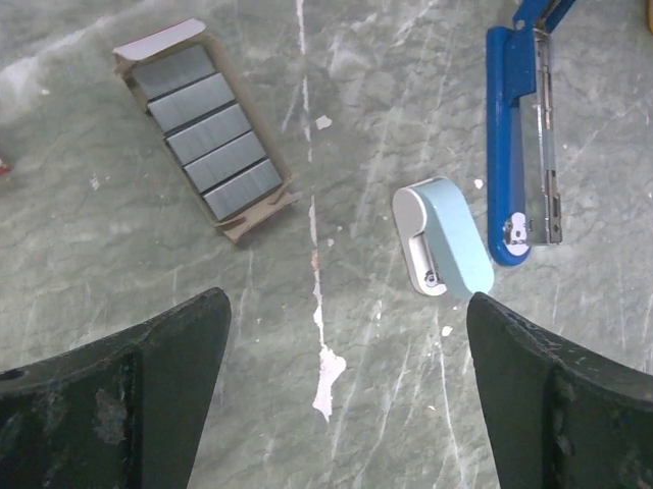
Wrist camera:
Determine the length of the staples. Give it in centimetres.
8.4

i need the depth for the staples
Give it in centimetres.
18.5

Quick one: depth of the stapler, in centimetres?
28.2

